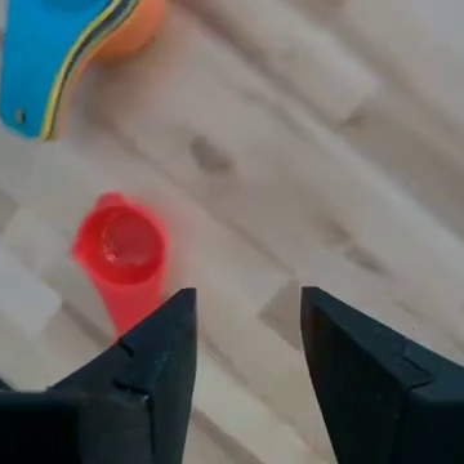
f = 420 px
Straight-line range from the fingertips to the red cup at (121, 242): 0.20 m.
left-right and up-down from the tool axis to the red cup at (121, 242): 0.08 m left, then 0.05 m down.
